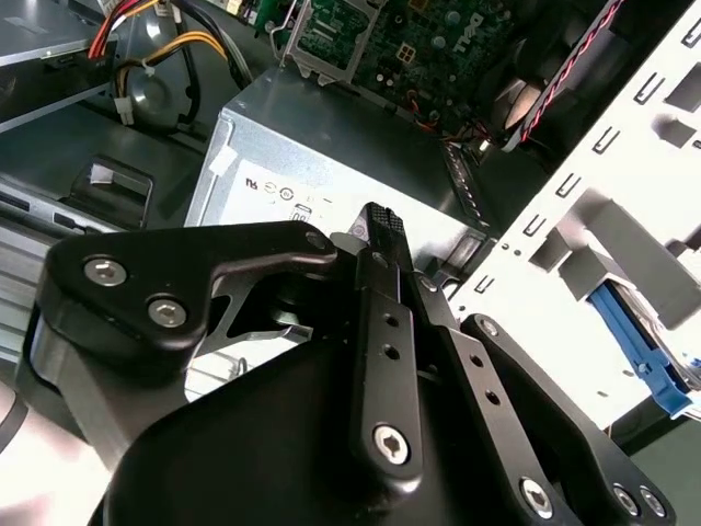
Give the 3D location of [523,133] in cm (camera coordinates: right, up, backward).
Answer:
(7.4, 5.5, -18.4)

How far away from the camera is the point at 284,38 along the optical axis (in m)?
0.288

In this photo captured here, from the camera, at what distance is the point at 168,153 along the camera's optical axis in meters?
0.331

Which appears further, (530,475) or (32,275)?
(32,275)

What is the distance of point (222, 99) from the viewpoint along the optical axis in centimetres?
32.9

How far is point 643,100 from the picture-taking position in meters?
0.163

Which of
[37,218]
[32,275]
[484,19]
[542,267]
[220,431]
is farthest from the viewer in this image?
[32,275]

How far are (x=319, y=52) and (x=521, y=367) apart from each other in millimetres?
257

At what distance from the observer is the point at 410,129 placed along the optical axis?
1.014ft

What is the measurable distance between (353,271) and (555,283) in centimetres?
36.2

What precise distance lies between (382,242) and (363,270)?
1.11 inches

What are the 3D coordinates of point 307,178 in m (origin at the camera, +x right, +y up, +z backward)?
(-0.020, 0.039, -0.204)

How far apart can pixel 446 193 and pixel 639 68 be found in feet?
0.333

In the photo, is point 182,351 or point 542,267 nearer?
point 182,351

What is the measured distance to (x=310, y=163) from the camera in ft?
0.657

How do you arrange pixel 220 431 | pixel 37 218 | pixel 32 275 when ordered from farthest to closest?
pixel 32 275 > pixel 37 218 > pixel 220 431

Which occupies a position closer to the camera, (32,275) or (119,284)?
(119,284)

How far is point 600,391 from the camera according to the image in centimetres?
50.3

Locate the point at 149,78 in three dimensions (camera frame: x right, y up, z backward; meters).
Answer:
(-0.151, 0.138, -0.325)

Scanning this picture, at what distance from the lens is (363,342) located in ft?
0.273

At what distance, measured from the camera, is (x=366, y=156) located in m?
0.223

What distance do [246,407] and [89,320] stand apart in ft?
0.092

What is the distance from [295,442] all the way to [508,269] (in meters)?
0.167
